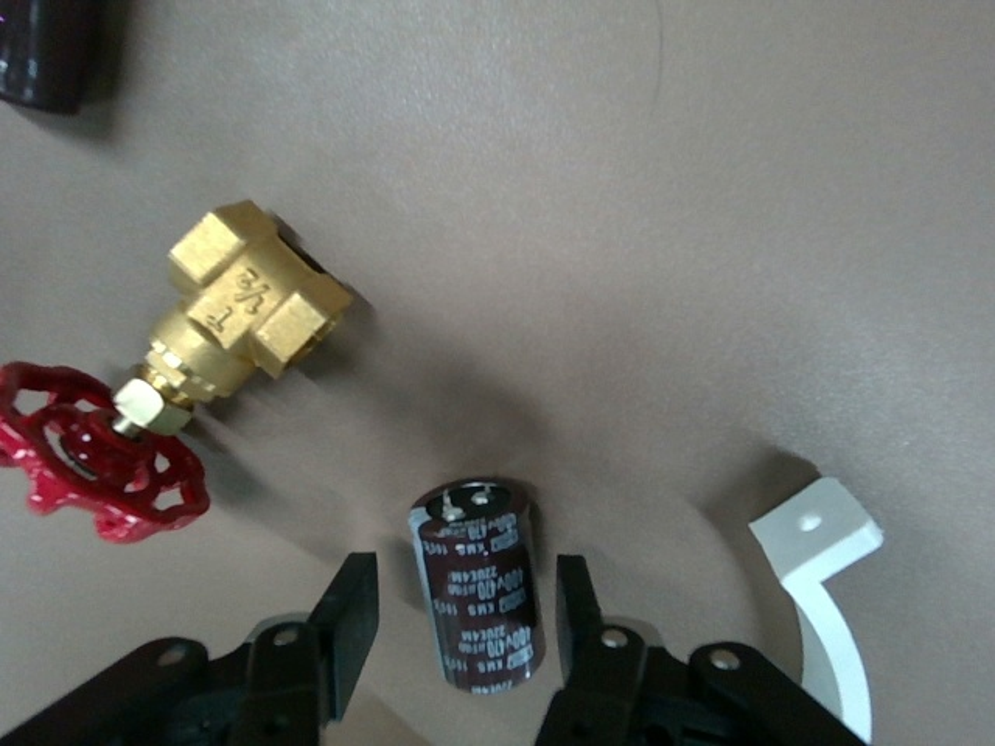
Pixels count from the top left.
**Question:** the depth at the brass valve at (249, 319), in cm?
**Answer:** approximately 13.1 cm

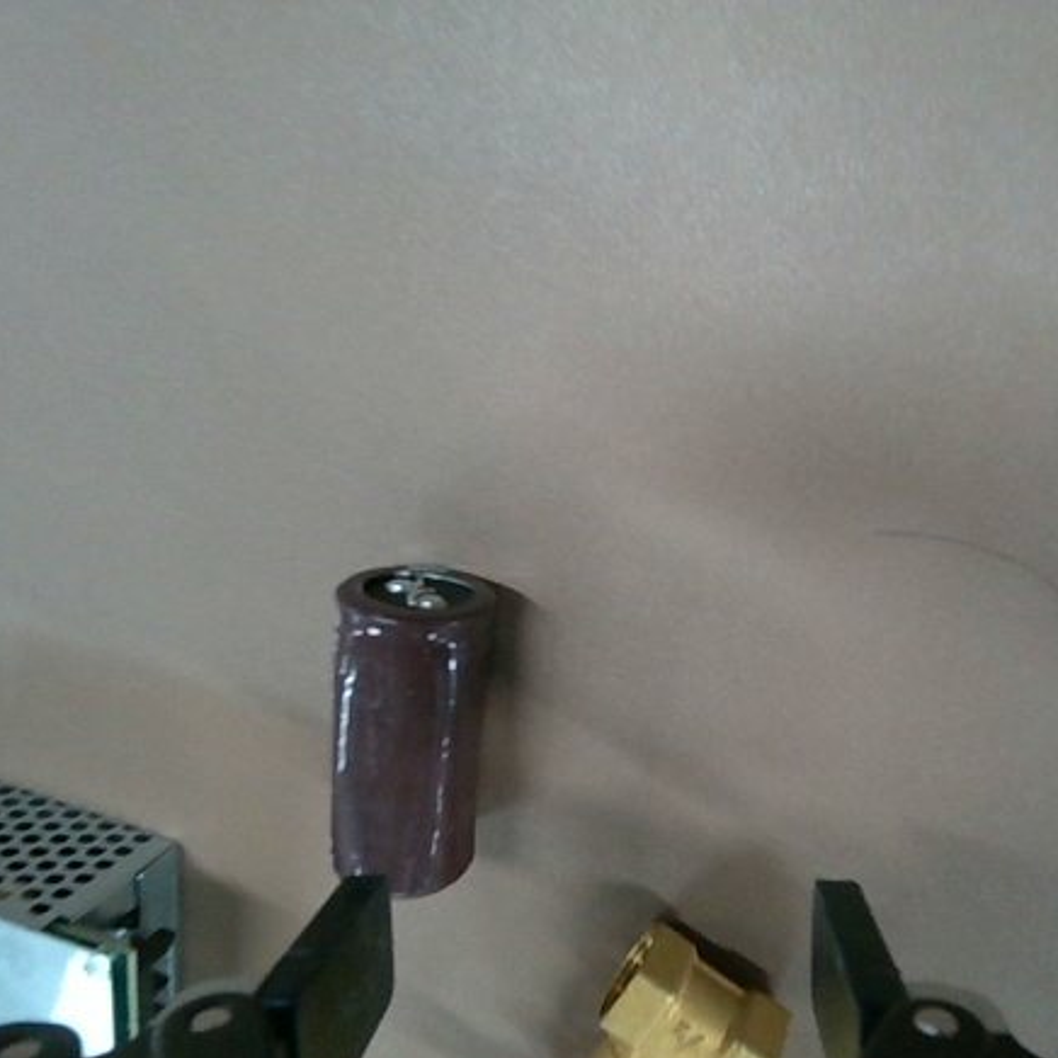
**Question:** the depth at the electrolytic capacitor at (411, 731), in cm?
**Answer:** approximately 18.0 cm

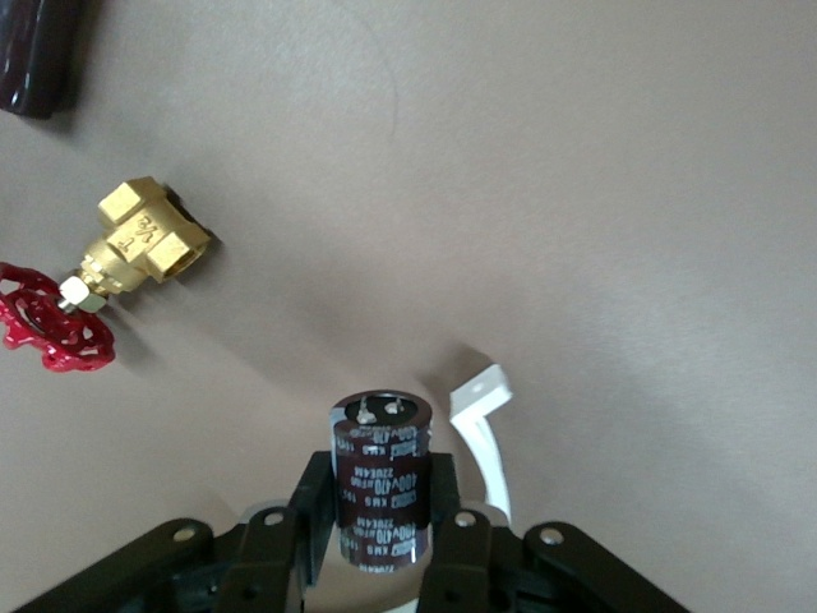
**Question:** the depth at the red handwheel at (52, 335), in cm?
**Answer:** approximately 18.1 cm

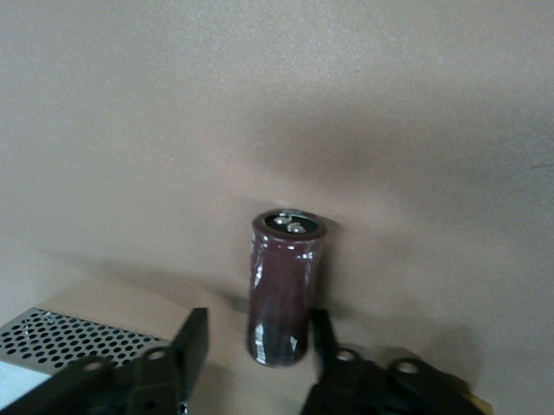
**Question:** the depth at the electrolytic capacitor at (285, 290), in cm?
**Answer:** approximately 13.1 cm

